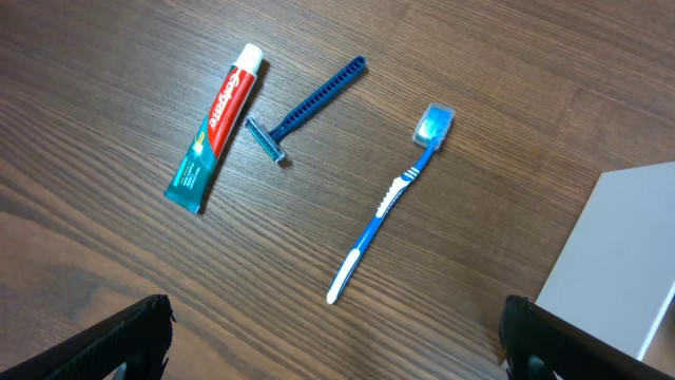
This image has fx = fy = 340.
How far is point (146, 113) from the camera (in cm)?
29.4
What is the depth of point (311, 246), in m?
0.285
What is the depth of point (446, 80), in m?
0.295
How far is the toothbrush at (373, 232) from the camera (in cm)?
28.0
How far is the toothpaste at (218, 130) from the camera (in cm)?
28.1
